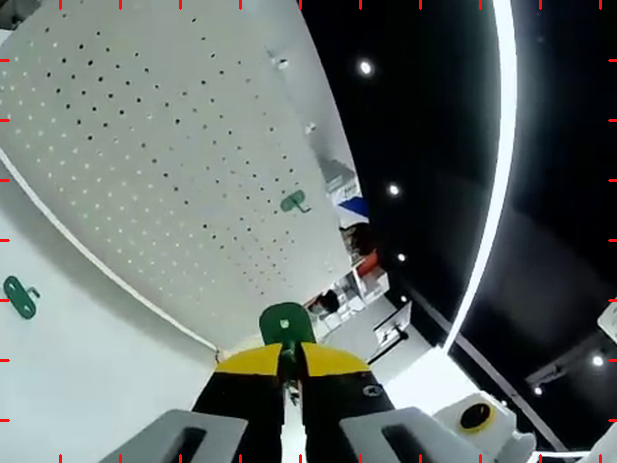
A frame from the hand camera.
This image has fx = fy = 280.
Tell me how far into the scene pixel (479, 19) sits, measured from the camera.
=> Approximately 130.3cm
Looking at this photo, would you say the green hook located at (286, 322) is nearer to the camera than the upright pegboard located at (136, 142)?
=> Yes
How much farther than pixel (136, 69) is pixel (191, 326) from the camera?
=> Approximately 26.7cm
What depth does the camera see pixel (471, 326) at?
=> Approximately 379.9cm
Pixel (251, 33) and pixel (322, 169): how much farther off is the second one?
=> Approximately 308.0cm
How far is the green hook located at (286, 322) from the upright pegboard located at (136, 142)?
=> Approximately 29.2cm
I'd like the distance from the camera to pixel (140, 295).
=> Approximately 39.9cm
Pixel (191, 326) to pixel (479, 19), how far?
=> Approximately 244.4cm
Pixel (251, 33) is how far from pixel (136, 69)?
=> Approximately 14.7cm
